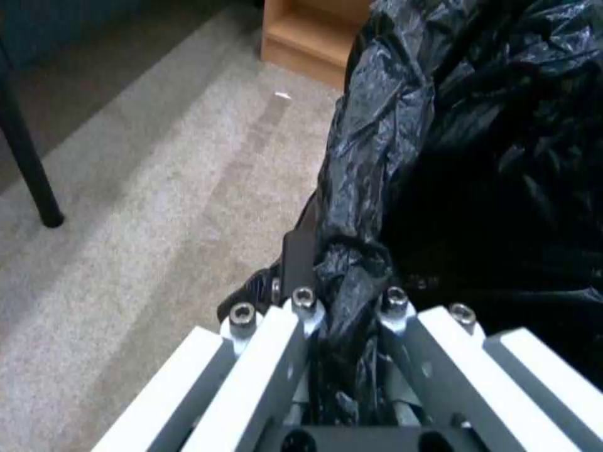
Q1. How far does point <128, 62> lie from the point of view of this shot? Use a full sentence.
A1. In this image, the depth of point <128, 62> is roughly 77.7 cm.

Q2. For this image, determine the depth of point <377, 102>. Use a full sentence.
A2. The camera is separated from point <377, 102> by 13.4 cm.

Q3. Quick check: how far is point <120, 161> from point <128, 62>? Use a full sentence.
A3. The distance of point <120, 161> from point <128, 62> is about 30.8 cm.

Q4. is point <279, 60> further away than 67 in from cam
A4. no

